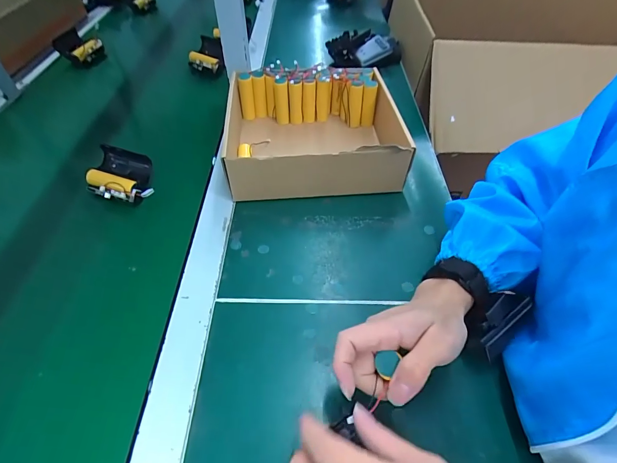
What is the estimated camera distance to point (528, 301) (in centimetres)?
32.0

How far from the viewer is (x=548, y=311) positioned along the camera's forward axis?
0.971 feet

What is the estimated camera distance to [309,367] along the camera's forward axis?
1.093ft

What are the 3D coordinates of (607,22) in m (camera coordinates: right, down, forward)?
(0.727, -0.507, 0.841)

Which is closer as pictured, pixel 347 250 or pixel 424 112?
pixel 347 250

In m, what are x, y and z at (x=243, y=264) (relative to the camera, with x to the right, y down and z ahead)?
(-0.076, 0.039, 0.406)

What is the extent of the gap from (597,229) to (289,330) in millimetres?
269

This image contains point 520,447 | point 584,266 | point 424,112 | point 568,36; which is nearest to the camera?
point 584,266

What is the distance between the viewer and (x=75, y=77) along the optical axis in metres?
0.746

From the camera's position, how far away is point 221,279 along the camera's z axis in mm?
387

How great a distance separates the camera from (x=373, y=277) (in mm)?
397

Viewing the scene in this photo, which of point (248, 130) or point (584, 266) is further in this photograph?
point (248, 130)

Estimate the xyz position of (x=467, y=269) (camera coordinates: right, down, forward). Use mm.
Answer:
(145, 35, 317)

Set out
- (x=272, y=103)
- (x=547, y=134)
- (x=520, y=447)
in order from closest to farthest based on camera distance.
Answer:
(x=520, y=447) → (x=547, y=134) → (x=272, y=103)

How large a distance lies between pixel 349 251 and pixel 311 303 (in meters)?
0.084

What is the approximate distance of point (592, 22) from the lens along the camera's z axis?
83.8 cm

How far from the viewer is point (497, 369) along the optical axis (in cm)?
32.2

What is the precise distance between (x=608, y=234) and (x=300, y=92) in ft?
1.450

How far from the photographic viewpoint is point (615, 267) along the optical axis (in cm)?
22.1

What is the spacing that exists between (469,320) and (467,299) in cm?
2.0

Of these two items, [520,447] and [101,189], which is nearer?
[520,447]

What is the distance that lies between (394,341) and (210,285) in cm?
21.3

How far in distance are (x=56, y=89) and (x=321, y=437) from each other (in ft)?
2.782
